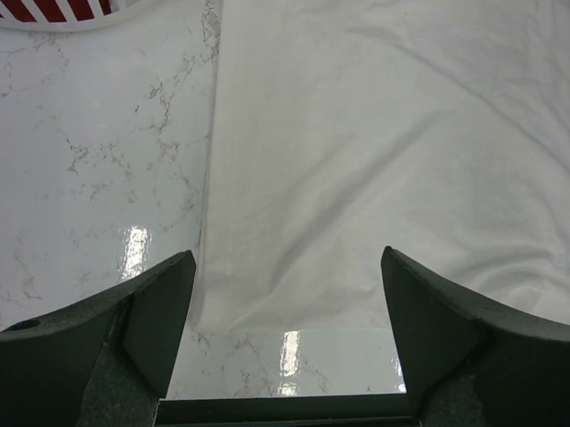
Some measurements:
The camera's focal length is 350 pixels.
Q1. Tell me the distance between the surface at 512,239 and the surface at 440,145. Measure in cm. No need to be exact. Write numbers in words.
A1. Fifteen centimetres

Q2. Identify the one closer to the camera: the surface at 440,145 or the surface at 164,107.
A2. The surface at 164,107

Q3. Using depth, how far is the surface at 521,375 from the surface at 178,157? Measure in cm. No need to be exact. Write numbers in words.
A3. Thirty-one centimetres

